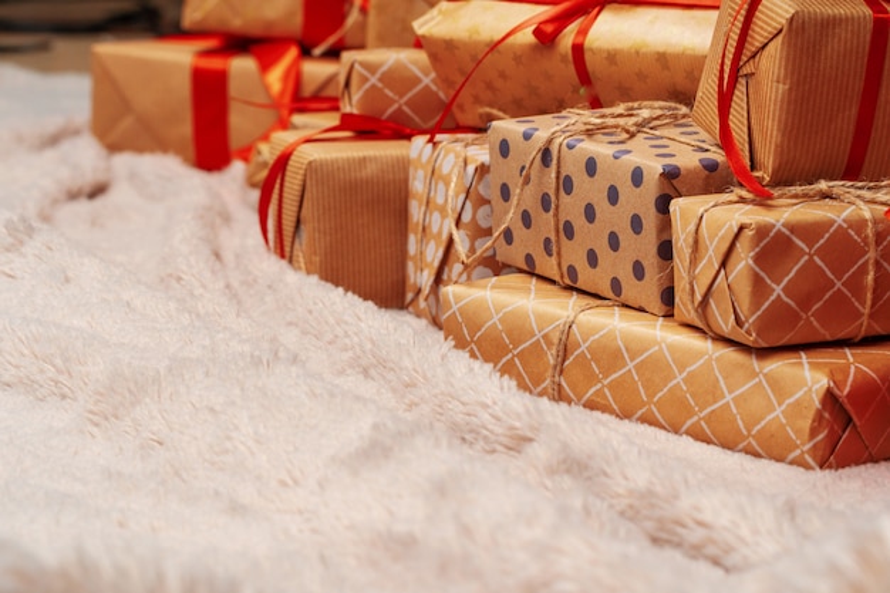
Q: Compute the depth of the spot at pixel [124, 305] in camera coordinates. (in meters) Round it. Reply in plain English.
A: Relative to the camera, the spot at pixel [124, 305] sits at a depth of 1.3 metres.
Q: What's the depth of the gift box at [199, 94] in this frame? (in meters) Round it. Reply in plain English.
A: The gift box at [199, 94] lies at roughly 1.9 metres from the camera.
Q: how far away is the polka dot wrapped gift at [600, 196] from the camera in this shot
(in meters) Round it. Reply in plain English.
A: From the viewpoint of this photo, the polka dot wrapped gift at [600, 196] is 1.3 metres away.
